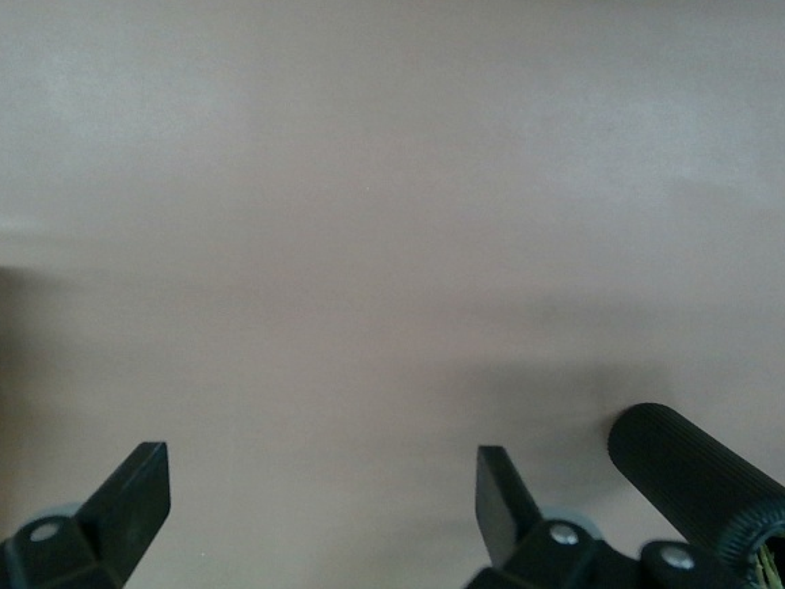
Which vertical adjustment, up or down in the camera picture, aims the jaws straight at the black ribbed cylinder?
down

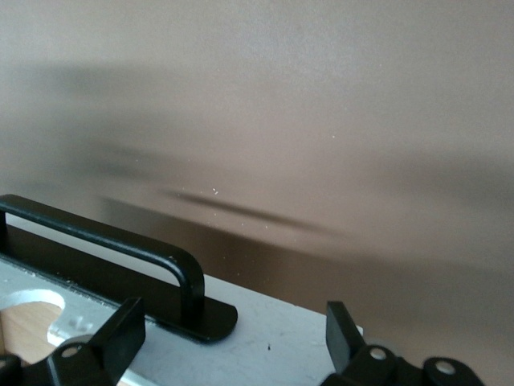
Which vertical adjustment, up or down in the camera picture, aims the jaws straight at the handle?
up

